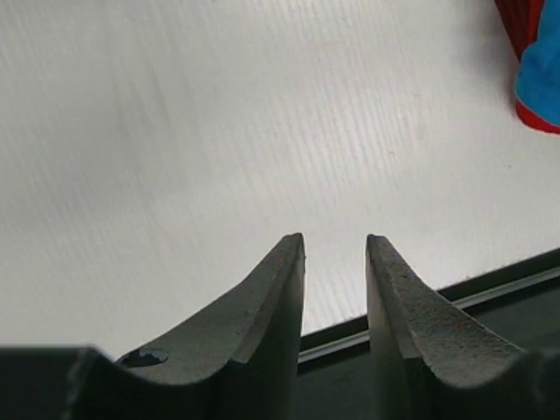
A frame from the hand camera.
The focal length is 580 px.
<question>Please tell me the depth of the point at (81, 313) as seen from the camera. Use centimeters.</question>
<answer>~33.9 centimeters</answer>
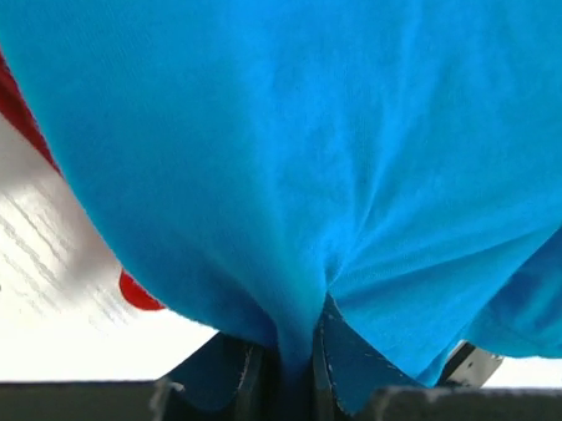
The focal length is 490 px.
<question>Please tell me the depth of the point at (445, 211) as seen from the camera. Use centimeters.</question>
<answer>~15.7 centimeters</answer>
